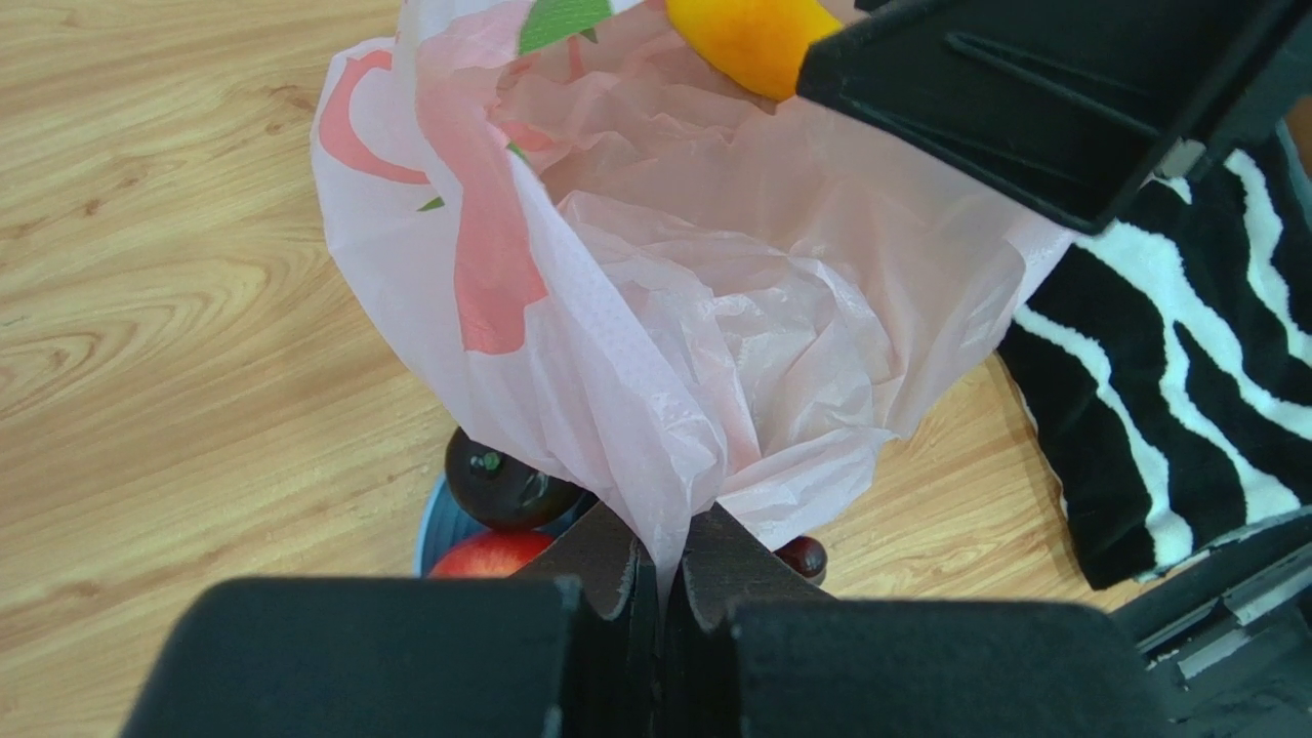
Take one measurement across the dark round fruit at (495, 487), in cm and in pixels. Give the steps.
Real size ~ 5.5 cm
Endpoints: (445, 463), (556, 518)
Apparent size = sqrt((556 - 445)**2 + (518 - 463)**2) = 124 px
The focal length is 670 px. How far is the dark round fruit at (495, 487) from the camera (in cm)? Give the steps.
Depth = focal length * real size / apparent size = 670 * 5.5 / 124 = 29.7 cm
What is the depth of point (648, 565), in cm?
8.4
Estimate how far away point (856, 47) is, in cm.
15.3
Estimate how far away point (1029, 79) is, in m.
0.14
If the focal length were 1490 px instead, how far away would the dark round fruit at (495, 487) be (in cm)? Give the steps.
Depth = focal length * real size / apparent size = 1490 * 5.5 / 124 = 66.1 cm
